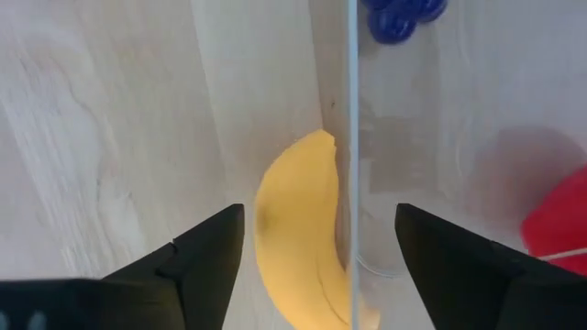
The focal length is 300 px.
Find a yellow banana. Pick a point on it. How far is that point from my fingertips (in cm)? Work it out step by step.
Where the fingertips would meet: at (323, 219), depth ≈ 11.0 cm
Yellow banana: at (306, 282), depth ≈ 11.7 cm
Ahead = object depth - fingertip depth = 11.7 - 11.0 = 0.7 cm
Right of the fingertips ≈ -0.6 cm
Down from the fingertips ≈ 2.6 cm
Total distance = √(ahead² + right² + down²) = √(0.7² + (-0.6)² + 2.6²) = 2.8 cm
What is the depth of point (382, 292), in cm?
14.9
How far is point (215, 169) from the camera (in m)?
0.14
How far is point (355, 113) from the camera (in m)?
0.12
